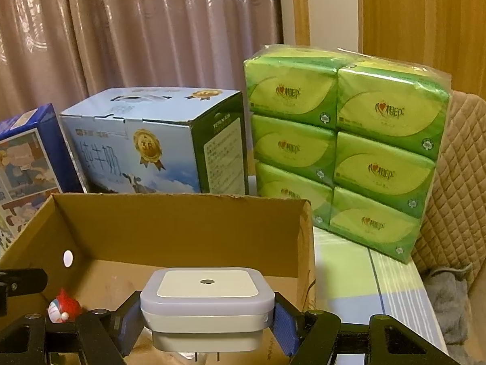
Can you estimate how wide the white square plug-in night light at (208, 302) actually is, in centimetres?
5.1cm
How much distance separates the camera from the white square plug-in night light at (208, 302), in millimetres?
113mm
